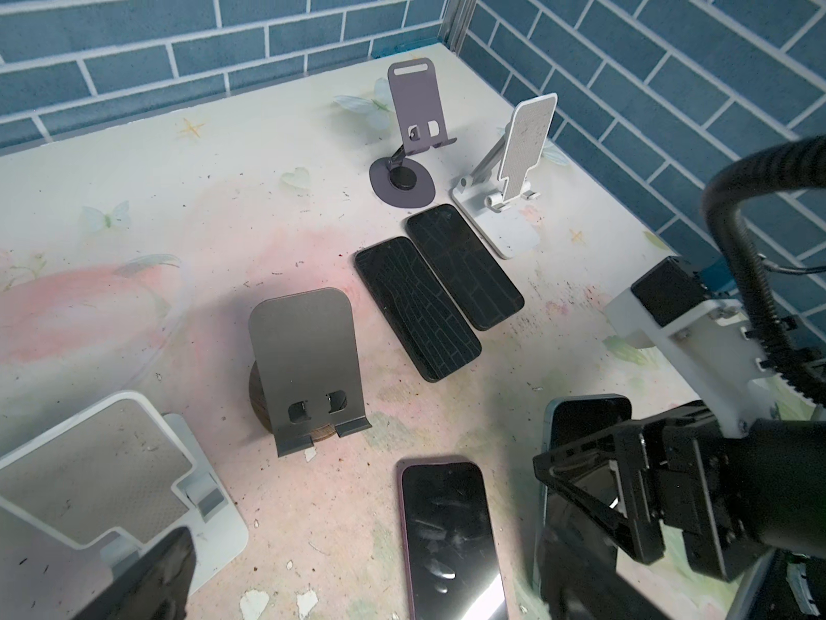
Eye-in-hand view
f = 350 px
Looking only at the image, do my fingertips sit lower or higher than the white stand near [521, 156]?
lower
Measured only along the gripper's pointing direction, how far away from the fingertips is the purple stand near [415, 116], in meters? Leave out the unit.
0.352
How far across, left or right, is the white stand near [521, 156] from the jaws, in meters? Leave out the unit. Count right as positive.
0.169
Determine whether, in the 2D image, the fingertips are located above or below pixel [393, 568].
above
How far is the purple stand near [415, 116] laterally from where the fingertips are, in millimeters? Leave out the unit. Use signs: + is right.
52
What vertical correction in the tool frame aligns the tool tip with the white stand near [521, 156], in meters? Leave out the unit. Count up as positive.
0.077
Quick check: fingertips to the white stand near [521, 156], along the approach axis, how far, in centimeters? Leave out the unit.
35.1
